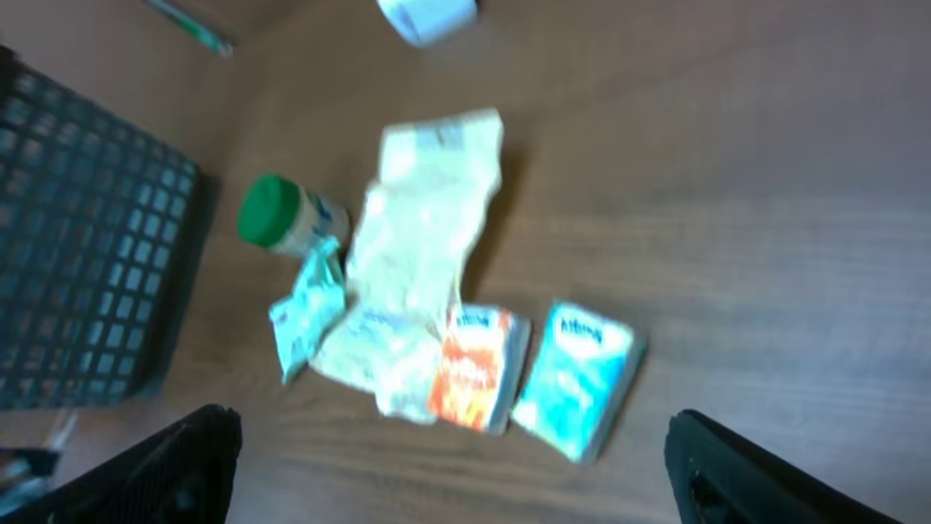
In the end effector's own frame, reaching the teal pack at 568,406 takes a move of 0.06 m to the right, 0.11 m down and 0.13 m forward.
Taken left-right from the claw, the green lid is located 0.17 m to the left.
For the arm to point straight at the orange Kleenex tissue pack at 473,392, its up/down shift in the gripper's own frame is 0.13 m down.
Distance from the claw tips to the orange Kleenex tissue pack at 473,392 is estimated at 0.21 m.
